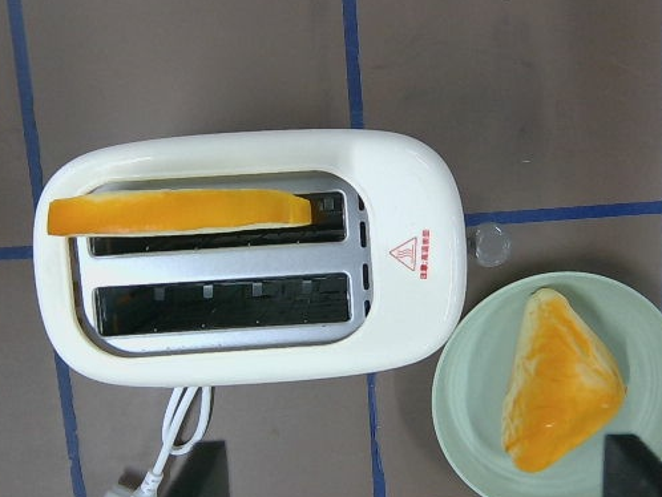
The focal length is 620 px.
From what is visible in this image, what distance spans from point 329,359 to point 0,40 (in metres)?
0.350

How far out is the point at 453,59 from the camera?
451 mm

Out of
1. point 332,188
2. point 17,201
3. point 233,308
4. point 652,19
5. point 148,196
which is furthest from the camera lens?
point 17,201

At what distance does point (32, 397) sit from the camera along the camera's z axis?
511 millimetres

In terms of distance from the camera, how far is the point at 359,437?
0.505 meters

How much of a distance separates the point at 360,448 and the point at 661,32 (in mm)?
397

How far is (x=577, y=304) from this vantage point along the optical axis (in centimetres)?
47.3

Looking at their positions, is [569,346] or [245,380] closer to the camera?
[245,380]

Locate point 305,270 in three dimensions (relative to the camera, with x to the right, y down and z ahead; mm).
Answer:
(-13, 11, 318)

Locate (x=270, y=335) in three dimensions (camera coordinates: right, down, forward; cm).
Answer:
(-3.1, 4.5, 32.4)

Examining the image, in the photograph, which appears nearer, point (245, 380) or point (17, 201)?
point (245, 380)

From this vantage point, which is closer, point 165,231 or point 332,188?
point 165,231

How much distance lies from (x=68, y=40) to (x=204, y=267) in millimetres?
250

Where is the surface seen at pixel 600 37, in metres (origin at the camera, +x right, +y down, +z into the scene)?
(0.200, -0.157, 0.445)

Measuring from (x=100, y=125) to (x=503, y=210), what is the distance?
31.1cm

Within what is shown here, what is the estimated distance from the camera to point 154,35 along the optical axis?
456mm

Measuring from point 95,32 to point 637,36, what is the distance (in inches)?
15.79

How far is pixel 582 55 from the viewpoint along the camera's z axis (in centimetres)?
44.8

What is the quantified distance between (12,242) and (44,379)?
4.40 inches

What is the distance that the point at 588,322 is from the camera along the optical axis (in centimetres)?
47.9

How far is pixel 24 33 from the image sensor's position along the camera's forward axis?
0.460 meters

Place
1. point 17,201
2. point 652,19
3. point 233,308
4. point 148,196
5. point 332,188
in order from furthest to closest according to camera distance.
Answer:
1. point 17,201
2. point 652,19
3. point 233,308
4. point 332,188
5. point 148,196

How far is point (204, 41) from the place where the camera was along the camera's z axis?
45.6 centimetres
